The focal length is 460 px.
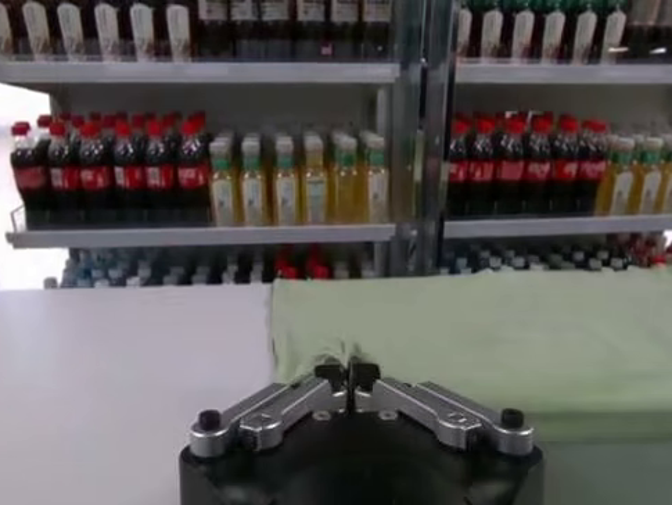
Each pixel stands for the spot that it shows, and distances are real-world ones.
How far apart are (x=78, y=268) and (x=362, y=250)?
0.783m

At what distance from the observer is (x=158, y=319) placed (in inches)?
18.45

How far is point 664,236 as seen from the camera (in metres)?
1.448

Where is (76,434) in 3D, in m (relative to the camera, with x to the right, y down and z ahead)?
(-0.181, 0.127, 0.309)

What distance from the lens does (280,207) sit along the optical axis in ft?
3.517

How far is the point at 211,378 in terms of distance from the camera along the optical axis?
37.7 centimetres

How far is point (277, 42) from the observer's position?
39.06 inches

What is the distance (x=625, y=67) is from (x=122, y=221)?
1.224 meters

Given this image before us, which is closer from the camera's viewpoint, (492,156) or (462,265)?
(492,156)

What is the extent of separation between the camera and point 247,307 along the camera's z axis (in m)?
0.501

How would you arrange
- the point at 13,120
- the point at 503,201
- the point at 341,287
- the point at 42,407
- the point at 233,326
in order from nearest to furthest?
the point at 42,407, the point at 233,326, the point at 341,287, the point at 503,201, the point at 13,120

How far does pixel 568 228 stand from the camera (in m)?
1.149

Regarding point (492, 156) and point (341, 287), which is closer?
point (341, 287)

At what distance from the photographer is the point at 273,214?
3.576ft

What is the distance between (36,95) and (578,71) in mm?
1556

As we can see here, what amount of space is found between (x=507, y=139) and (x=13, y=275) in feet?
5.469

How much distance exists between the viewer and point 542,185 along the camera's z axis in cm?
113.3

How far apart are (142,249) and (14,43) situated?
0.554m

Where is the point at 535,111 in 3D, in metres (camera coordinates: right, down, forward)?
(0.612, -0.431, 1.415)

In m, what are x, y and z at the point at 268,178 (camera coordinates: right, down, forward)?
(-0.162, -0.175, 1.079)

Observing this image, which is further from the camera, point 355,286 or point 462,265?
point 462,265

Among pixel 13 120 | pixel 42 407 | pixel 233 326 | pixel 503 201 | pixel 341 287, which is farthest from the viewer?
pixel 13 120

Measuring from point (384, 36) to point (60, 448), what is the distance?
3.290 feet
